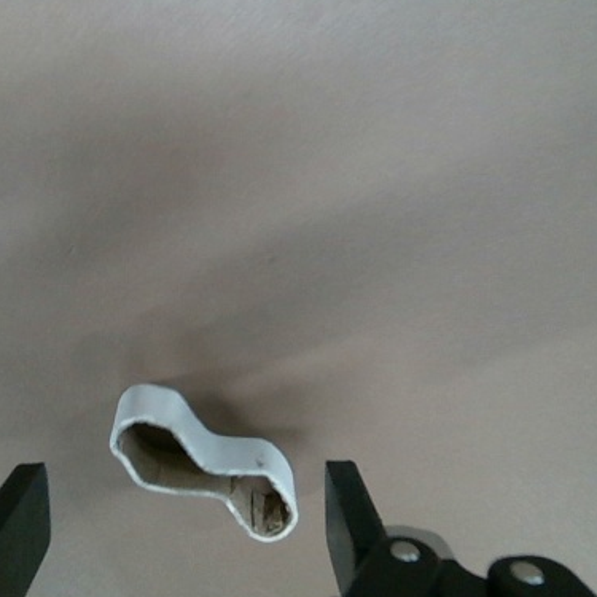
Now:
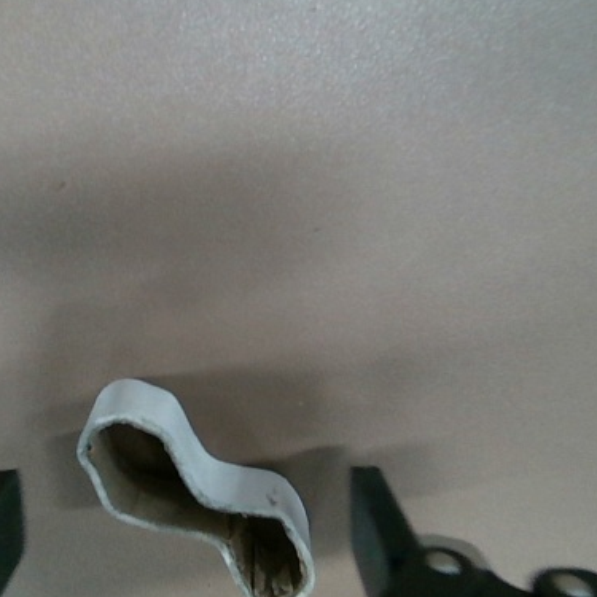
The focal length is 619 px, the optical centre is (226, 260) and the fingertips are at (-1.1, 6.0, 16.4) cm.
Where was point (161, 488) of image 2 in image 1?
[177, 460]
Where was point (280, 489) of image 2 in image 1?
[267, 452]
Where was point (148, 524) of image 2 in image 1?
[169, 490]
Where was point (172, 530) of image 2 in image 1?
[188, 492]
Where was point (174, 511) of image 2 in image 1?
[188, 477]
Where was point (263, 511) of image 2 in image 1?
[253, 472]
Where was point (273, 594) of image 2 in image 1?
[268, 528]
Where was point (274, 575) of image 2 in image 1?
[269, 514]
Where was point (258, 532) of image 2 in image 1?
[253, 485]
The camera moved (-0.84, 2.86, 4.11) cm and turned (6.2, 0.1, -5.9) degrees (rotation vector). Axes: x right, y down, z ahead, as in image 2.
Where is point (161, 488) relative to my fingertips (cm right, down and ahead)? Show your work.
Match in image 1: (177, 460)
Lens distortion: small
Corrected for the turn = (177, 460) rotated by (-6.2, -0.1, 5.9) degrees = (149, 530)
Shift in y = 530 - 488 = 42 px
Pixels from centre = 530 - 260 = 270 px
Depth = (focal length * move down - pixels from centre * move ahead) / shift = (619 * 2.86 - 270 * 4.11) / 42 = (1770.34 - 1109.7) / 42 = 660.64 / 42 = 15.7 cm
Right of the camera = (x - centre x) * depth / focal length = (161 - 226) * 15.7 / 619 = -1.6 cm
Down from the camera = (y - centre y) * depth / focal length = (488 - 260) * 15.7 / 619 = 5.8 cm
Offset = (right, down, depth) - fingertips = (-1.6, 5.8, 15.7) - (-1.1, 6.0, 16.4) = (-0.5, -0.2, -0.7) cm
Between the fingers? yes
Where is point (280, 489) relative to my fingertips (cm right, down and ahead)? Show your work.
Match in image 1: (267, 452)
Lens distortion: small
Corrected for the turn = (267, 452) rotated by (-6.2, -0.1, 5.9) degrees = (243, 531)
Shift in y = 531 - 489 = 42 px
Pixels from centre = 531 - 260 = 271 px
Depth = (focal length * move down - pixels from centre * move ahead) / shift = (619 * 2.86 - 271 * 4.11) / 42 = (1770.34 - 1113.81) / 42 = 656.53 / 42 = 15.6 cm
Right of the camera = (x - centre x) * depth / focal length = (280 - 226) * 15.6 / 619 = 1.4 cm
Down from the camera = (y - centre y) * depth / focal length = (489 - 260) * 15.6 / 619 = 5.8 cm
Offset = (right, down, depth) - fingertips = (1.4, 5.8, 15.6) - (-1.1, 6.0, 16.4) = (2.5, -0.2, -0.8) cm
Between the fingers? maybe
